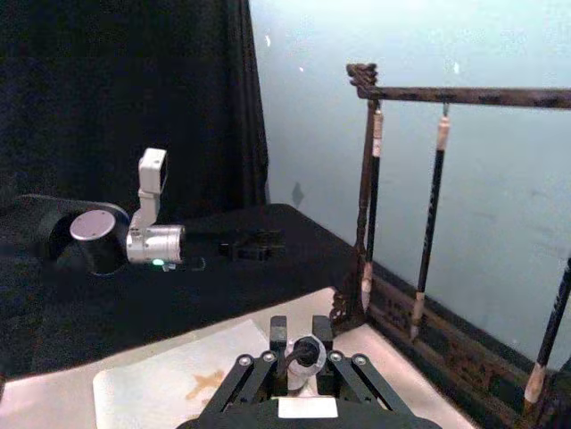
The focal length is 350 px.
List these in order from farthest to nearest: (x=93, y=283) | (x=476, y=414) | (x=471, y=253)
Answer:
(x=93, y=283) > (x=471, y=253) > (x=476, y=414)

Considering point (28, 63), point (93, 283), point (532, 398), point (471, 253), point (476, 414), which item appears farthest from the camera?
point (28, 63)

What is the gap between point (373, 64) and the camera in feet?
1.302

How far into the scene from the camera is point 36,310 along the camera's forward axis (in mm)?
877

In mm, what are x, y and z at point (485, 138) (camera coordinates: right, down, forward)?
(265, -99, 457)

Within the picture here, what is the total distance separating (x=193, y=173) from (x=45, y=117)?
0.384m

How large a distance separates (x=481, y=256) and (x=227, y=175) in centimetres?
78.9

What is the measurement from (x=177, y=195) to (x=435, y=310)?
761 mm

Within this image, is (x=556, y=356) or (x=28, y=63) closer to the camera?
(x=556, y=356)

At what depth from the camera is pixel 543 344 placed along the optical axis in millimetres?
272

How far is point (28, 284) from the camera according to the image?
0.855 meters

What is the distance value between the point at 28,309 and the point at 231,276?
57.9 centimetres

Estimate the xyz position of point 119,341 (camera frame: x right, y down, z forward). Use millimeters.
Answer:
(-244, 189, 518)

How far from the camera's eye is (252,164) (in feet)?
3.637

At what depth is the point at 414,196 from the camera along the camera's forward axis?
0.589 metres

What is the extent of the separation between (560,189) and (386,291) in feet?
0.739

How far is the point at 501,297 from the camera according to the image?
478mm

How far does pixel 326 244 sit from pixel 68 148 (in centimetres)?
65.8

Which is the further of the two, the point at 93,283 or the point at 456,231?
the point at 93,283

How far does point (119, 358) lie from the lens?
0.486 metres

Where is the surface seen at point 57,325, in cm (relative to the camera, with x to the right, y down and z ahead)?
(-36.2, 17.8, 55.7)

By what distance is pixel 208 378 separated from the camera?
44.5 centimetres
